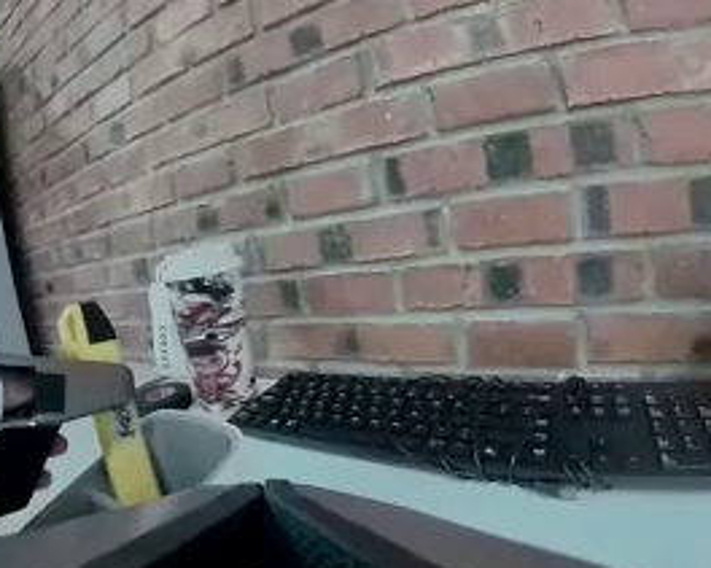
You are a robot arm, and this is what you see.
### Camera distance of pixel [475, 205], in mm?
From where the picture was taken, pixel [475, 205] is about 385 millimetres away.

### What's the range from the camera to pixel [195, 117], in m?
From the viewpoint of this photo, pixel [195, 117] is 0.485 metres away.

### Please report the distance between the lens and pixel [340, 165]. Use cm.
The camera is separated from pixel [340, 165] by 42.7 centimetres.

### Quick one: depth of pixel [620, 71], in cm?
Looking through the camera, pixel [620, 71] is about 31.0 centimetres away.

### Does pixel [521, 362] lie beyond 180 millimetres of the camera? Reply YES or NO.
YES

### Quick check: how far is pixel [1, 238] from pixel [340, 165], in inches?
distance from pixel [1, 238] to pixel [340, 165] is roughly 30.4 inches

